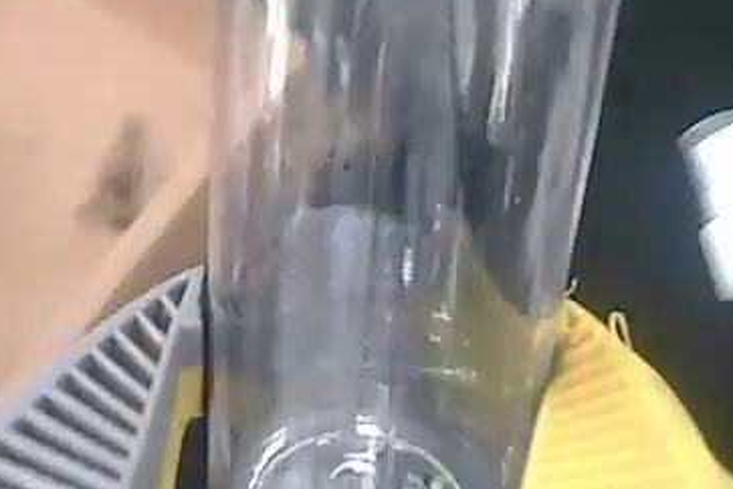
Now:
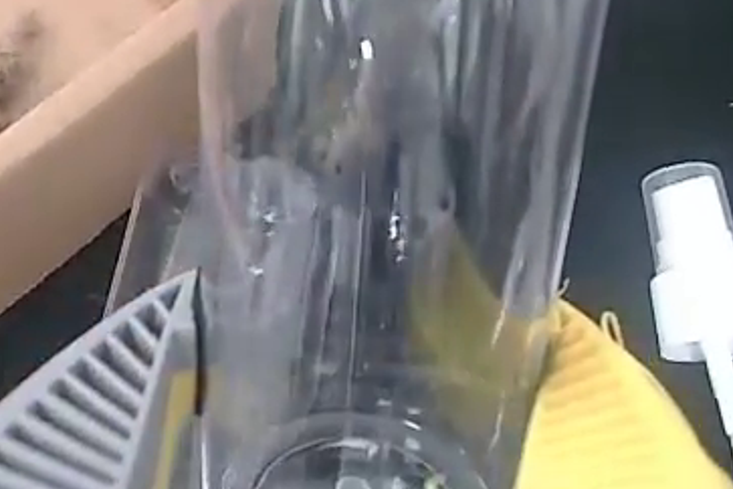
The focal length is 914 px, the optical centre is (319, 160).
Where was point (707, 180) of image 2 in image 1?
out of view
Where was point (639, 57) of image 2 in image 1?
[666, 22]
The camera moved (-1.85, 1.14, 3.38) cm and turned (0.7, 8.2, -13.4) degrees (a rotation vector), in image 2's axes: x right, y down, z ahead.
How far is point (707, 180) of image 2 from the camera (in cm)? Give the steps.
In image 1: out of view, so can't triangulate
Estimated depth ≈ 22.4 cm
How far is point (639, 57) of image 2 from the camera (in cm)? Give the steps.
In image 1: (666, 22)
Lens distortion: small
Without the rotation = (666, 22) rotated by (-0.7, -8.2, 13.4) degrees = (544, 105)
Parallax in x = 544 - 639 = -95 px
Pixels from centre = 544 - 319 = 225 px
Depth = (focal length × move right - pixels from centre × move ahead) / parallax = (914 × (-1.85) - 225 × 3.38) / (-95) = (-1690.9 - 760.5) / (-95) = -2451.4 / (-95) = 25.8 cm
